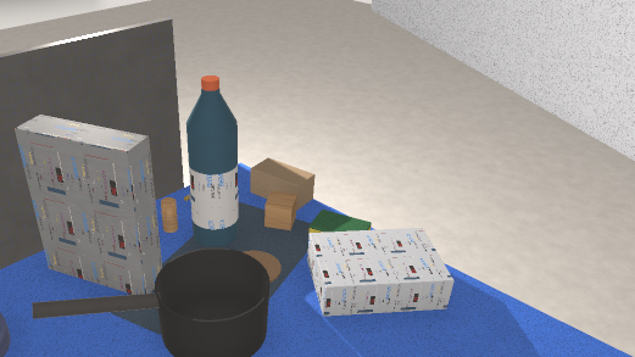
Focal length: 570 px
Input: How far is the spot at pixel x=430, y=265 from where the picture was taken (centimeters)? Tell me briefly.
Output: Approximately 95.7 centimeters.
Input: What is the range offset of the cube seen at x=280, y=210 behind the pot seen at x=195, y=296 (centimeters)? Tell me briefly.
Output: Something like 17.8 centimeters.
Input: Which object lies further away from the lens, the spot at pixel x=160, y=115 or the box seen at x=377, y=272? Tell me briefly.
Output: The spot at pixel x=160, y=115 is the more distant one.
Input: How far from the camera would you say the spot at pixel x=24, y=232 is (centimeters)? Tell me briefly.
Output: Roughly 123.6 centimeters.
